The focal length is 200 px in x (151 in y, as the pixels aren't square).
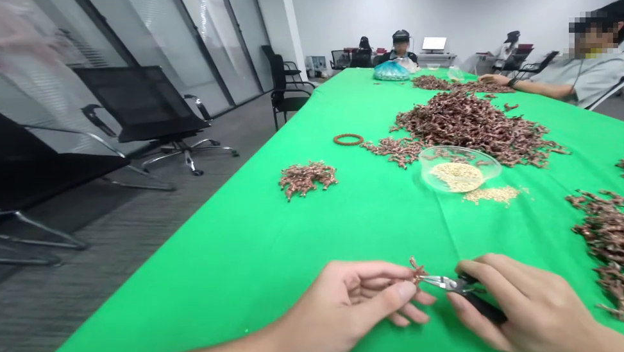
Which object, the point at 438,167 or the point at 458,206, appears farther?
the point at 438,167

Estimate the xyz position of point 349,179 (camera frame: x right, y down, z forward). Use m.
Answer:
(0.076, 0.008, 0.400)

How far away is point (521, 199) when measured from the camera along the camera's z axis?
0.914ft

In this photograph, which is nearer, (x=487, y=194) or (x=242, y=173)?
(x=487, y=194)

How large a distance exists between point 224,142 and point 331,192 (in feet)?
10.610

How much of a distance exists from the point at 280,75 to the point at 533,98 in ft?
6.775

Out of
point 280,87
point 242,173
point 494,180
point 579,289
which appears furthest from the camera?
point 280,87

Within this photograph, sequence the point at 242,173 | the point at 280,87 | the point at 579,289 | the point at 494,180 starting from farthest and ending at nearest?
the point at 280,87 → the point at 242,173 → the point at 494,180 → the point at 579,289

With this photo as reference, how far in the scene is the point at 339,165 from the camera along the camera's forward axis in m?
0.450

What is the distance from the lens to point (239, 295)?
0.846 feet

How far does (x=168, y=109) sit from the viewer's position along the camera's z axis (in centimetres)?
201.7

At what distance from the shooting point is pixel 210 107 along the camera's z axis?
10.950 feet

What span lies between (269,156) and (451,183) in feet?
1.358

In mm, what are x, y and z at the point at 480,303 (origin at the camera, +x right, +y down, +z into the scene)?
(149, 153, 150)

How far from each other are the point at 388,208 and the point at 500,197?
0.209 meters

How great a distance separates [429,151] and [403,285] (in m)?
0.403

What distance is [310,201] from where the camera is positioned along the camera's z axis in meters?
0.364

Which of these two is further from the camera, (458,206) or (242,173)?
(242,173)

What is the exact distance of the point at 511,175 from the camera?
33.3 cm

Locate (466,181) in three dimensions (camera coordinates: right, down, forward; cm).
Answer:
(28.5, 1.3, 32.2)

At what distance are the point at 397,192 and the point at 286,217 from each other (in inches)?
7.76

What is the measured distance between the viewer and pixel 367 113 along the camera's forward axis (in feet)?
2.463

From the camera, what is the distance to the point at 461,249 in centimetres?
23.0
